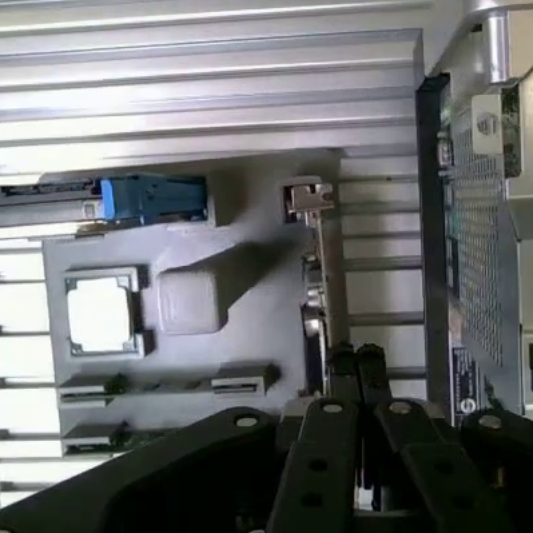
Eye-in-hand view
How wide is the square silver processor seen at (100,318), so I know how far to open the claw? Width-wise, the square silver processor seen at (100,318) comes in at 4.5 cm.
